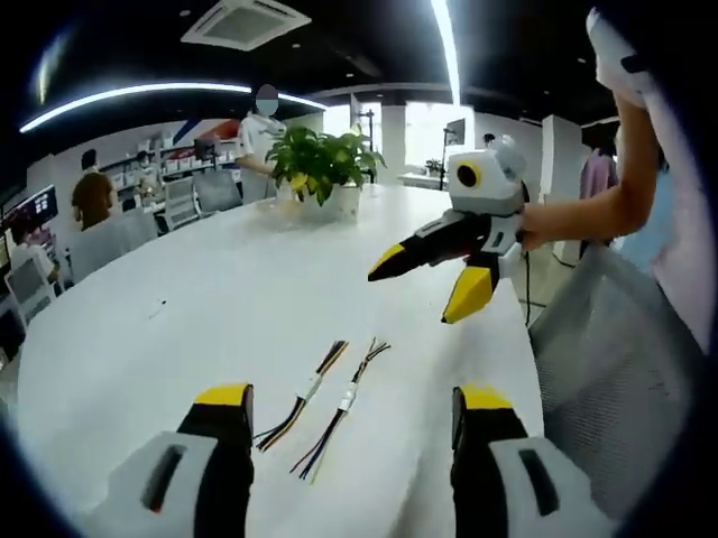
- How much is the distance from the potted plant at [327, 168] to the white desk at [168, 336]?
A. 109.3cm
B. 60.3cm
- B
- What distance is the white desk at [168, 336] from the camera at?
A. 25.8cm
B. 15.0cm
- A
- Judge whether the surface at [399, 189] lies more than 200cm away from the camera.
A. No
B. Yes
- A
